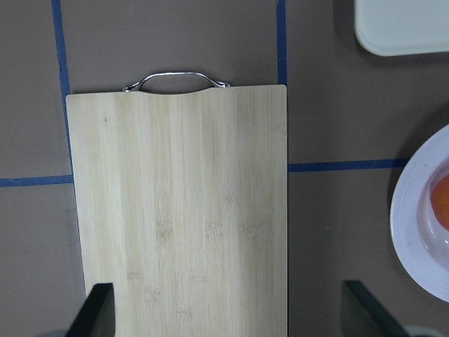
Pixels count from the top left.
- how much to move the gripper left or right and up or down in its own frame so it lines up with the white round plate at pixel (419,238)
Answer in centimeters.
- The sideways and vertical offset from the gripper's axis to the white round plate at pixel (419,238) is 23.6 cm to the right and 5.6 cm down.
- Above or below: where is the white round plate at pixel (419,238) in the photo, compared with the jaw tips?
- The white round plate at pixel (419,238) appears above the jaw tips in the photo.
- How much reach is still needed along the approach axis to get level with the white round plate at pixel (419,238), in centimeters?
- That'd be 24.3 cm.
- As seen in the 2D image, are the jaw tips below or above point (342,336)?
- In the 2D image, the jaw tips are above point (342,336).
